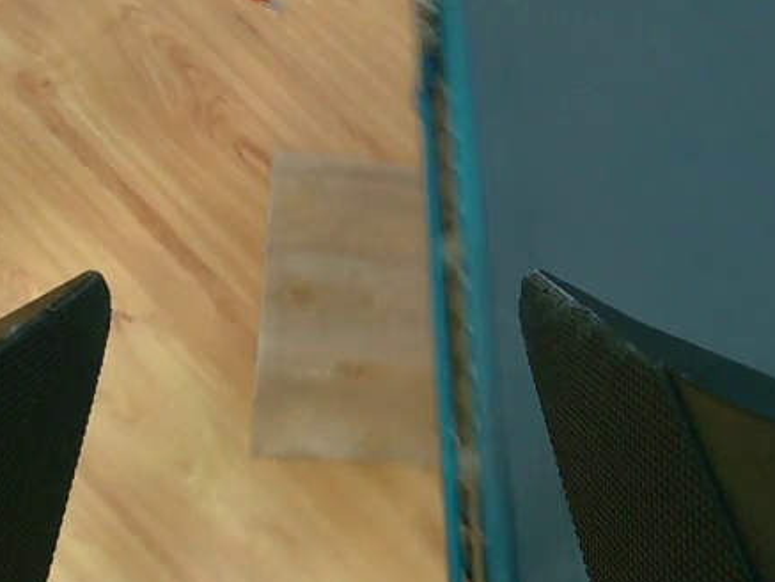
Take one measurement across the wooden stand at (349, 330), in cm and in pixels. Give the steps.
Physical size: about 21.9 cm
Edges: (343, 457), (359, 161)
Apparent size = sqrt((359 - 343)^2 + (457 - 161)^2) = 296 px
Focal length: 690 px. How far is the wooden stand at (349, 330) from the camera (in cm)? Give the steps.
Distance from the camera = focal length * physical size / apparent size = 690 * 21.9 / 296 = 51.1 cm
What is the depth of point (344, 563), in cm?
44.5
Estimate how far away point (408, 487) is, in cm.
46.9
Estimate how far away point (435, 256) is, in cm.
23.9
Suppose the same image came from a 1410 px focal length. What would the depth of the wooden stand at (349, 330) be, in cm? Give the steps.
Distance from the camera = focal length * physical size / apparent size = 1410 * 21.9 / 296 = 104.3 cm
